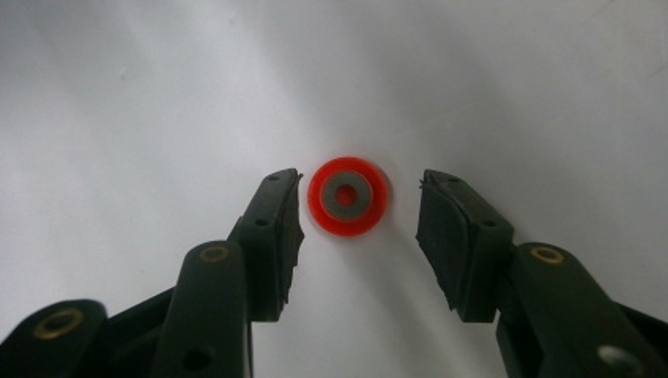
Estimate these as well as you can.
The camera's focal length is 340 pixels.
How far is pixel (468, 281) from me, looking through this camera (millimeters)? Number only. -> 75
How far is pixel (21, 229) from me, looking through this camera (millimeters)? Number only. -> 152
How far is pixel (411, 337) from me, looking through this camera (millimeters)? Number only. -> 125
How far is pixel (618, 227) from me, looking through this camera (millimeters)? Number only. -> 118
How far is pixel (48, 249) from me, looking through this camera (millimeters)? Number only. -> 149
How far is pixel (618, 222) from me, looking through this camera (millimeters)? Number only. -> 118
